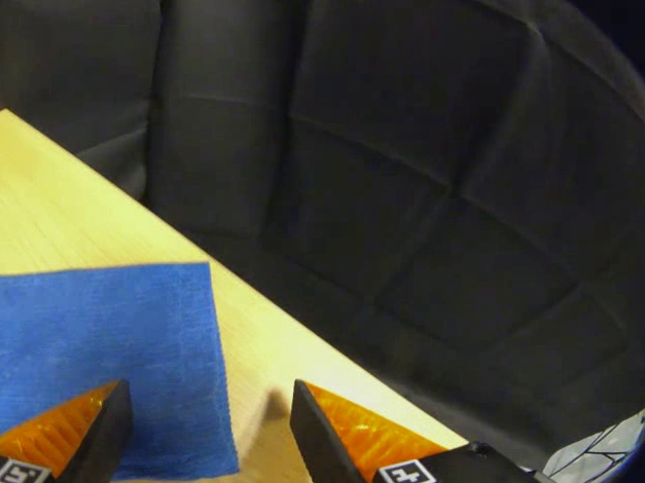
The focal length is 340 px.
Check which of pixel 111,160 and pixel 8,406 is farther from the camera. pixel 111,160
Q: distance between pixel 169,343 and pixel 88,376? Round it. 2 inches
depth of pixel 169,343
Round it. 6 inches
